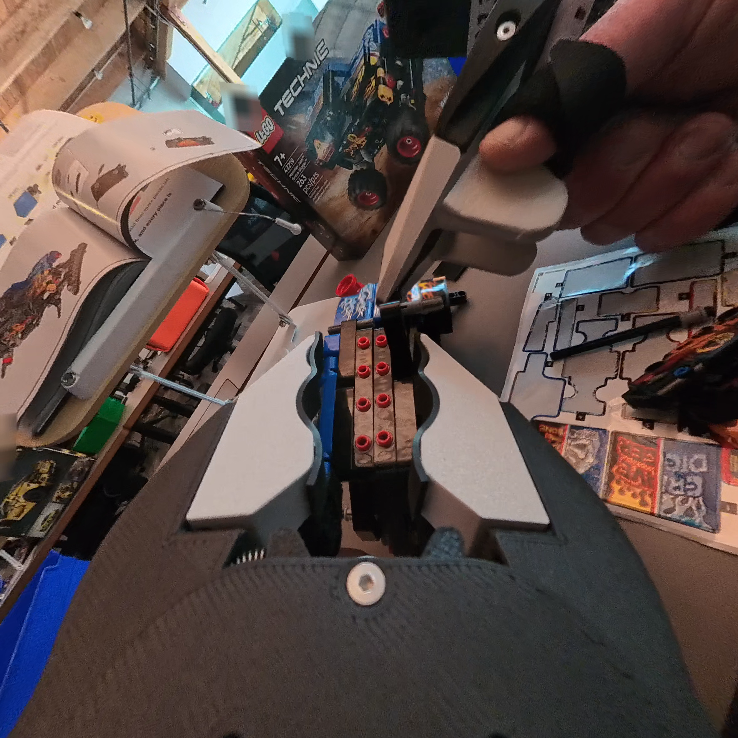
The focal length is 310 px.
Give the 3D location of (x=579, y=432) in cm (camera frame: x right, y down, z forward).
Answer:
(10.0, 3.0, 14.7)

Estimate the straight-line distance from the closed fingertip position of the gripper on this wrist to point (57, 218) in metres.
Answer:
0.35

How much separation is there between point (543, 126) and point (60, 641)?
6.88 inches

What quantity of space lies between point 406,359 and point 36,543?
7.195 feet

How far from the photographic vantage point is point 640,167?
11.9cm

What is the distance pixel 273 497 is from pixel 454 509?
3.9 cm

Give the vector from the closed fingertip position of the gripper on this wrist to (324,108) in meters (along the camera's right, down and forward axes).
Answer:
(-0.050, -0.273, 0.190)

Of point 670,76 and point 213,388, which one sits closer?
point 670,76

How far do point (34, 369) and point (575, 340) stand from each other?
392mm

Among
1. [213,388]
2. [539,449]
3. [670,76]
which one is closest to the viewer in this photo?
[539,449]

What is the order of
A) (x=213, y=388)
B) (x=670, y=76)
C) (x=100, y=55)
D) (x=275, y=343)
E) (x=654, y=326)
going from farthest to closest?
(x=100, y=55) → (x=213, y=388) → (x=275, y=343) → (x=654, y=326) → (x=670, y=76)

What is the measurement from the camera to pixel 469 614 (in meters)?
0.05

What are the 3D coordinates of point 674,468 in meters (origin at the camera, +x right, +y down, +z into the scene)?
(0.118, 0.039, 0.120)

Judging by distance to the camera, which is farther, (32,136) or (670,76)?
(32,136)

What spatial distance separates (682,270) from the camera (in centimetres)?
15.2

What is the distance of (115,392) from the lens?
2.27m

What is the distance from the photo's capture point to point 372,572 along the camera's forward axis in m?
0.05

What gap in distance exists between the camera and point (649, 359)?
14.3 centimetres

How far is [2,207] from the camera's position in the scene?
323mm

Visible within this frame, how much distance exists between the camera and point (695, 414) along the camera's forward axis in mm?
120

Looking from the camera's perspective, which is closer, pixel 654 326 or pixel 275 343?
pixel 654 326

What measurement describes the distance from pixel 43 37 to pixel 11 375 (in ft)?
20.62

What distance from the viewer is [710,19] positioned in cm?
9.4

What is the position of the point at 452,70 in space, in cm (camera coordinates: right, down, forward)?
(10.8, -38.5, 40.0)

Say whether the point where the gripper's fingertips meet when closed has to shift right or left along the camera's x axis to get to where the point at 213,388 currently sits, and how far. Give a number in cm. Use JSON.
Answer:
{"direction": "left", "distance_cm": 29.9}

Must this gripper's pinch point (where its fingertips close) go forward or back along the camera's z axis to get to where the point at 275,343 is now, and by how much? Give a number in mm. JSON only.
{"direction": "forward", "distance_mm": 327}

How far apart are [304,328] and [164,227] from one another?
186mm
